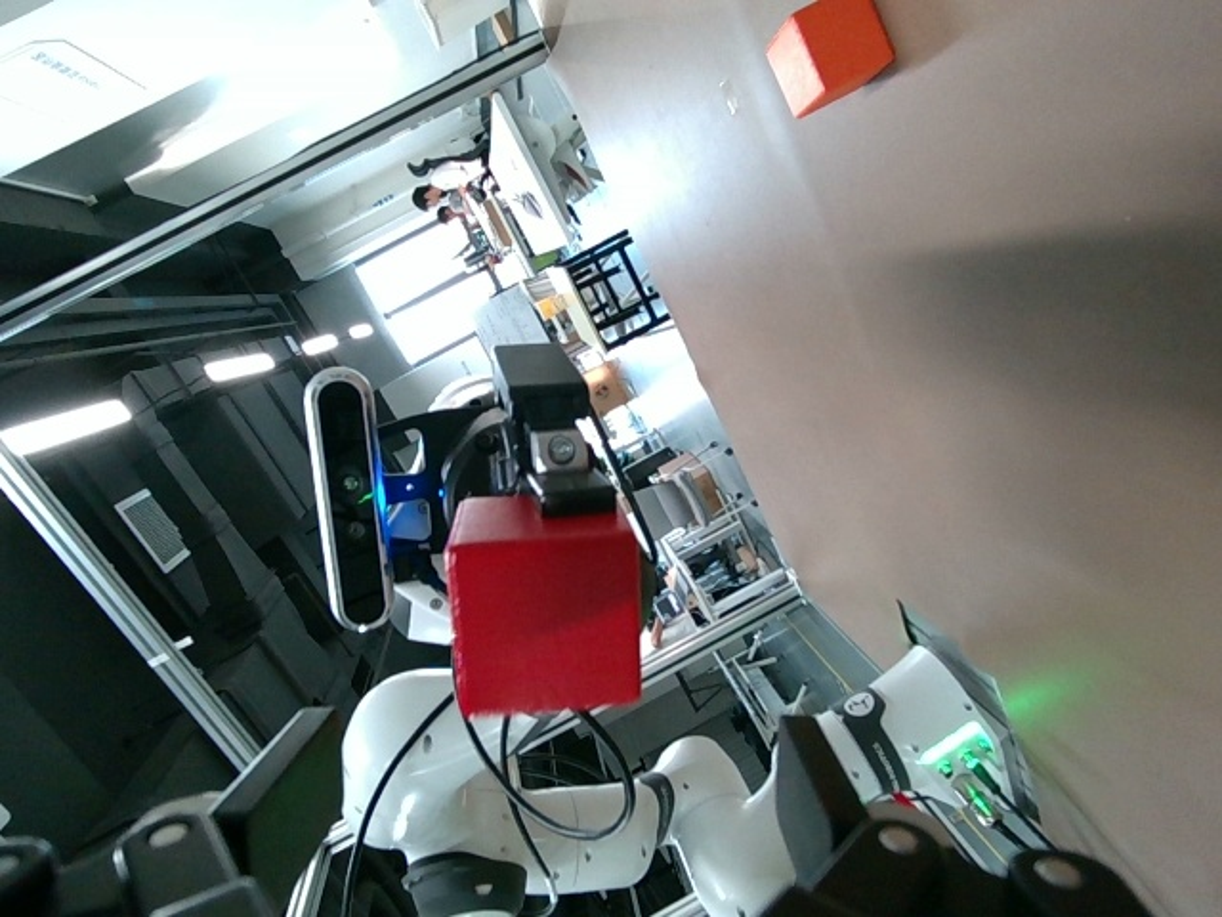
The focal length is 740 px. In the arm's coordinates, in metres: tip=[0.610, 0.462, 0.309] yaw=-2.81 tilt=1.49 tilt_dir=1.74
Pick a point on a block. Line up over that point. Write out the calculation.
Block: at (545, 602)
Going straight down, the gripper lands: right of the picture
Offset right in the picture: about -0.022 m
Offset up in the picture: about -0.083 m
Picture right, in the arm's axes = (cos(yaw), sin(yaw)) = (cos(-2.81), sin(-2.81)) = (-0.946, -0.326)
Picture up, in the arm's axes = (-sin(yaw), cos(yaw)) = (0.326, -0.946)
Move = offset right * picture right + offset up * picture up = -0.022 * (-0.946, -0.326) + (-0.083) * (0.326, -0.946) = (-0.006, 0.086) m
Target = tip + move = (0.610, 0.462) + (-0.006, 0.086) = (0.604, 0.548) m
Distance to move = sqrt((-0.006)^2 + 0.086^2) = 0.086 m
Already lined up (within 0.02 m)? 0.086 >= 0.02, so no
